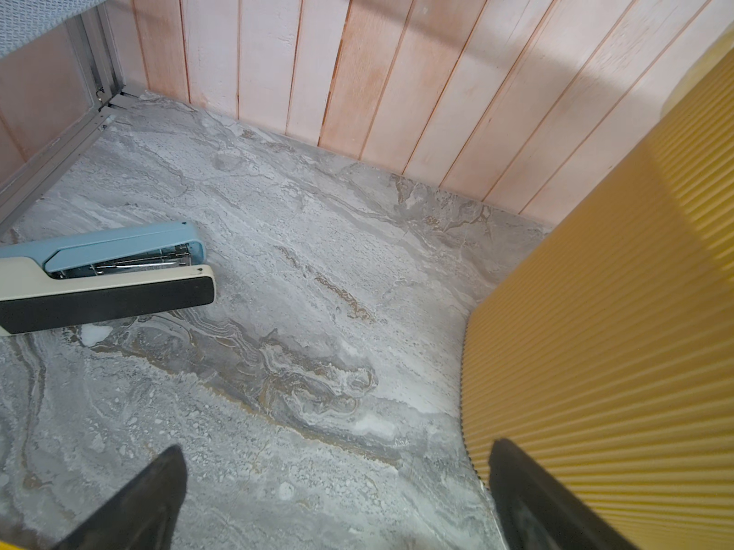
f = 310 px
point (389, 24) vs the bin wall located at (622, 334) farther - point (389, 24)
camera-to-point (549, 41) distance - 38 cm
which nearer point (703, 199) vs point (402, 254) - point (703, 199)
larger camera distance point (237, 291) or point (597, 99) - point (597, 99)
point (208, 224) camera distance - 30 cm
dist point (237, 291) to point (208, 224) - 8 cm
